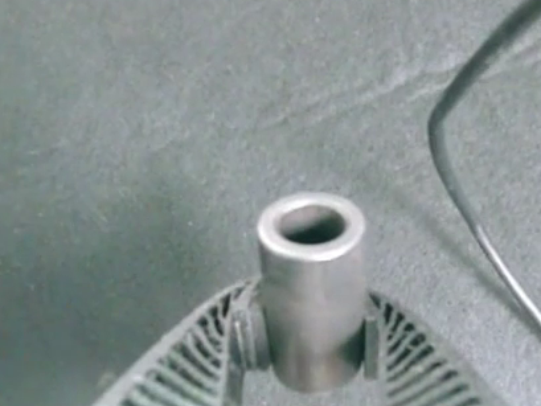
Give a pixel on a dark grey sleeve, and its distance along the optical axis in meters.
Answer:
(311, 279), 0.102 meters

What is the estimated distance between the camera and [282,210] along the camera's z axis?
0.364ft

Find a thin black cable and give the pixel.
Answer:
[511, 281]

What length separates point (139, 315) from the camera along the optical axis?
0.211 meters

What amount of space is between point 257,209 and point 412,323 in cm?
11.0

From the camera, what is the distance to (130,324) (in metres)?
0.210

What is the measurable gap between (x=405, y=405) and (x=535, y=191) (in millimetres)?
134

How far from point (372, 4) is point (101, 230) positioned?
12.9 centimetres

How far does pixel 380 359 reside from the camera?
4.01 inches

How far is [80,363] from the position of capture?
210 mm

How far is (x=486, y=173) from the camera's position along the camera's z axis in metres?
0.203

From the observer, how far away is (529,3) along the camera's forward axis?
0.211 m

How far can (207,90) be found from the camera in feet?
0.737

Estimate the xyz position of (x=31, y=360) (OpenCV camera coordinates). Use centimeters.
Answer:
(-8.1, 5.3, 21.3)

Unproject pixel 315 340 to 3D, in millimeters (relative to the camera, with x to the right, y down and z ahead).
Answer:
(8, 25, 111)
